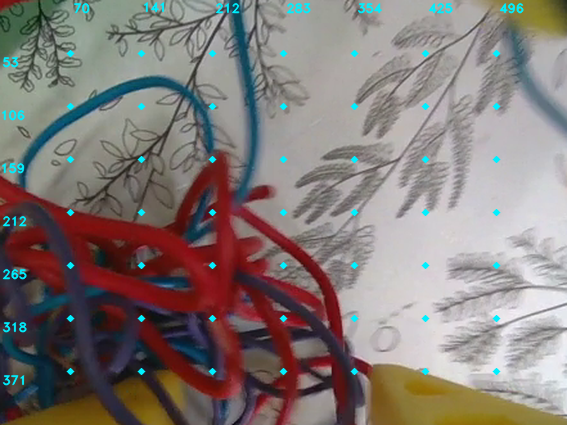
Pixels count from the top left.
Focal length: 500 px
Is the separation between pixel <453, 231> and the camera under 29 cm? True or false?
true
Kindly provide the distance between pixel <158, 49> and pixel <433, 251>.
It comes to 8.2 cm.
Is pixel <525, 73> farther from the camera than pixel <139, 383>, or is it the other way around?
Pixel <525, 73>, it's more distant.
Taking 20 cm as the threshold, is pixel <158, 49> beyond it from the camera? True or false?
false
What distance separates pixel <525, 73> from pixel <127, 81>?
They're about 10.1 cm apart.
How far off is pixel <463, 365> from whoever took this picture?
Looks like 12.5 cm.
